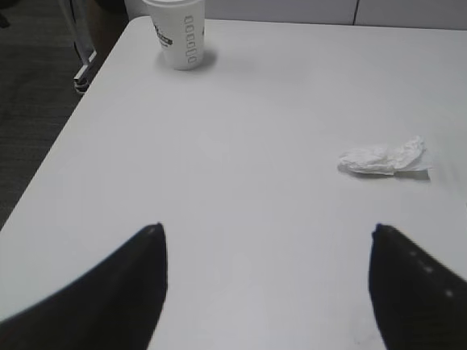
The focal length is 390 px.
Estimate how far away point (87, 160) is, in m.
0.466
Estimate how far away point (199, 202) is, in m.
0.427
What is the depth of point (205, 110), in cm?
53.4
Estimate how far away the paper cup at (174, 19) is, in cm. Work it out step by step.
Physical span ≈ 7.3 cm
Endpoints: (154, 28), (204, 8)
Span in pixels = √((204 - 154)² + (28 - 8)²) = 54 px
Distance from the camera = focal length × physical span / span in pixels = 390 × 7.3 / 54 = 52.7 cm
